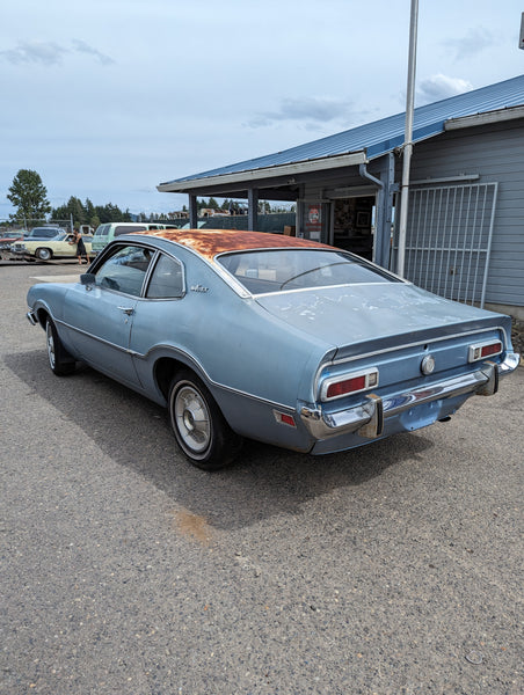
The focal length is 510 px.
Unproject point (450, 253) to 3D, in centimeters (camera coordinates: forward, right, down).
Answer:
(911, 337, -169)

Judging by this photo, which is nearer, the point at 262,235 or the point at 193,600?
the point at 193,600

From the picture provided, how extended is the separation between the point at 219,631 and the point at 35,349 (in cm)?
570

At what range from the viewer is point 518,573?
2412 mm

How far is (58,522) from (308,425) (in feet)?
4.97

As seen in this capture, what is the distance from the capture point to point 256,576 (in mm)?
2404

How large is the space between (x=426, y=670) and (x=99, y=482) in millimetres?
2165

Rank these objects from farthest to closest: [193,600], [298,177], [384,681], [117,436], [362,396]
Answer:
[298,177], [117,436], [362,396], [193,600], [384,681]

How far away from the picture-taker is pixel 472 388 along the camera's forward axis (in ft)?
10.4

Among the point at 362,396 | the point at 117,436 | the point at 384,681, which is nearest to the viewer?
the point at 384,681

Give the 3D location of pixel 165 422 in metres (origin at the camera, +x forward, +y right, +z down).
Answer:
(4.23, -0.80, 0.62)

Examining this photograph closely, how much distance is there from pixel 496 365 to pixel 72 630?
2.78m

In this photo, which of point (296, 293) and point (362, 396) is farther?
point (296, 293)

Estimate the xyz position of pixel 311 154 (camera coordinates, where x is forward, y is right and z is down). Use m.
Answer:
(10.03, 0.97, -3.80)

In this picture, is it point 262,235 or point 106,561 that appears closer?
point 106,561

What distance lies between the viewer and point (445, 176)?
29.3ft

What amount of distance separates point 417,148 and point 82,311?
7158 mm

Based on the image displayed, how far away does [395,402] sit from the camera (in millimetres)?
2777

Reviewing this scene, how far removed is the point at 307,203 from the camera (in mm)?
12656

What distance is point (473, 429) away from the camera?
4184 millimetres

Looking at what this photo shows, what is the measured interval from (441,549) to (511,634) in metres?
0.56

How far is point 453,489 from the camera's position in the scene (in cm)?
319

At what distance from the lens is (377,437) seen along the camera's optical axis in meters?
2.72
